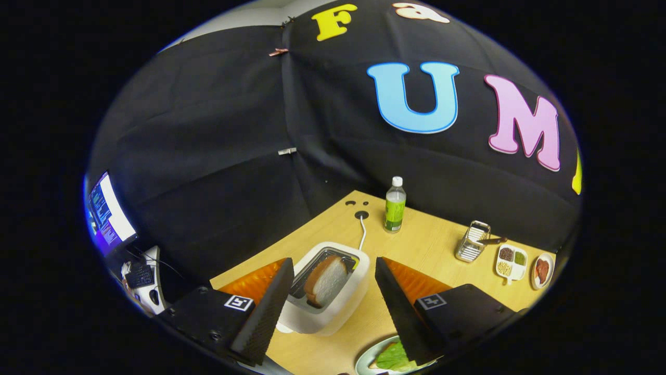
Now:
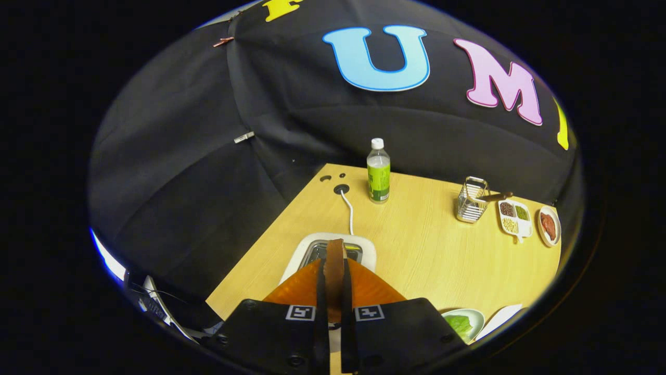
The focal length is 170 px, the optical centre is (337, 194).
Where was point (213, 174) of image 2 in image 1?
[252, 178]
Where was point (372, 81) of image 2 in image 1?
[404, 121]
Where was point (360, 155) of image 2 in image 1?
[385, 188]
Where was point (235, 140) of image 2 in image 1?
[279, 152]
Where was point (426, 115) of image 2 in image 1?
[448, 158]
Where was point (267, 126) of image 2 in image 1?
[309, 146]
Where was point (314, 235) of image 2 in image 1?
[326, 243]
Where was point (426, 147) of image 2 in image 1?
[444, 187]
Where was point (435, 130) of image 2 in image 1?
[454, 173]
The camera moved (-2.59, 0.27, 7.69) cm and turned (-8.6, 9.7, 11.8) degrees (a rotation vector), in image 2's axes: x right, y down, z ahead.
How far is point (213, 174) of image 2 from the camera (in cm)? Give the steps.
Match in image 1: (252, 178)
Lens distortion: too large to triangulate
Estimated depth ≈ 58.6 cm
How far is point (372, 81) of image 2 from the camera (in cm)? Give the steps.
Match in image 1: (404, 121)
Lens distortion: too large to triangulate
Estimated depth ≈ 40.5 cm
